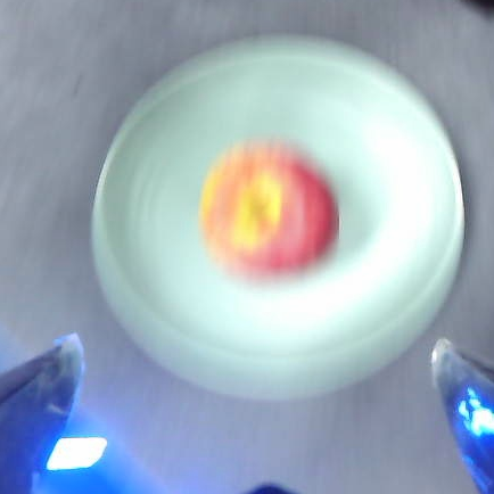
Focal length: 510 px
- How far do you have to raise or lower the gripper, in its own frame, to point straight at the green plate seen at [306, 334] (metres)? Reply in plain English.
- For the arm to point straight at the green plate seen at [306, 334], its up/down shift in the end effector's frame is 0.074 metres down.
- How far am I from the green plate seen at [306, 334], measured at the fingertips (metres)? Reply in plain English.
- The straight-line distance between the gripper tips and the green plate is 0.159 metres.
